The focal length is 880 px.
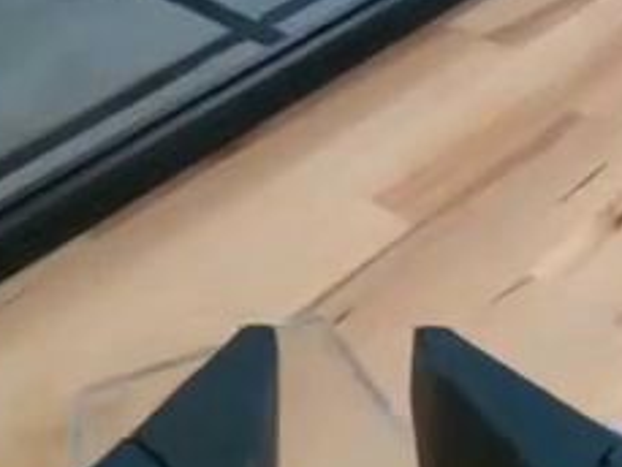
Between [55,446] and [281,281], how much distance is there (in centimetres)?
9.2

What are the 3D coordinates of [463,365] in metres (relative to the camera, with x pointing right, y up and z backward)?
(0.016, -0.014, -0.094)

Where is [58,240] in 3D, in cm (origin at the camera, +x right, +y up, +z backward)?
(-9.7, -0.3, -33.3)

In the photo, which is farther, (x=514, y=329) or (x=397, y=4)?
(x=397, y=4)

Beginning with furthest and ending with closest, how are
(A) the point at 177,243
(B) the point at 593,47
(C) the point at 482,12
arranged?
(C) the point at 482,12 > (B) the point at 593,47 > (A) the point at 177,243

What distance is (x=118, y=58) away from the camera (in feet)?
7.627

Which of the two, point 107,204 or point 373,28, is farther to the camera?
point 373,28

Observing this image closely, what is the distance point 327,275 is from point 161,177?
92mm

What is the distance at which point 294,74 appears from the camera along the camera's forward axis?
0.387 metres

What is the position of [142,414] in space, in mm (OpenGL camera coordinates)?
(-52, -55, -268)

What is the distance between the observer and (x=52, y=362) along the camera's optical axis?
0.948 ft

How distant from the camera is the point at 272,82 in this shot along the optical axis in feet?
1.251

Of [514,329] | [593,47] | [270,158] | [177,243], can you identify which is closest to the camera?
[514,329]

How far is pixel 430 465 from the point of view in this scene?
96 millimetres

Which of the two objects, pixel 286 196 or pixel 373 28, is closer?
pixel 286 196

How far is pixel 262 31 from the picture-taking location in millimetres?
2260

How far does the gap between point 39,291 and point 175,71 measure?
1972 mm

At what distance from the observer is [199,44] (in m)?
2.302

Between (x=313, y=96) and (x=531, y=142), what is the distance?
0.325ft

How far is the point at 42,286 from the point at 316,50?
0.528 feet

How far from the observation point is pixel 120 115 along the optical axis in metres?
2.104

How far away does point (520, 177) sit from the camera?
0.330 m

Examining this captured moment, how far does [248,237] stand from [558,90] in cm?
14.7
